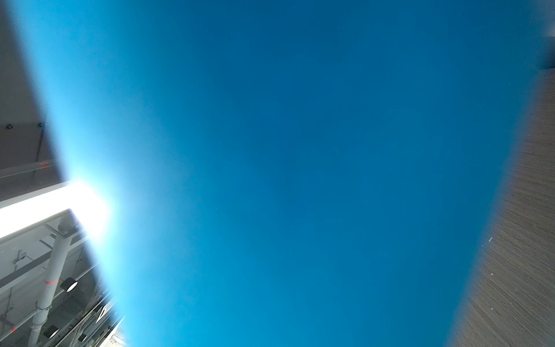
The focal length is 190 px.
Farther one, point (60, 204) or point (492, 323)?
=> point (60, 204)
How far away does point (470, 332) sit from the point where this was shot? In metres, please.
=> 0.34 m
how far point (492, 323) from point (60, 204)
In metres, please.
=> 0.99 m
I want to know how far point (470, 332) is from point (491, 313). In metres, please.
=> 0.05 m
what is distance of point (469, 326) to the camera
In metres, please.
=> 0.34 m
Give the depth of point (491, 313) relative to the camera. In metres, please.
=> 0.33 m
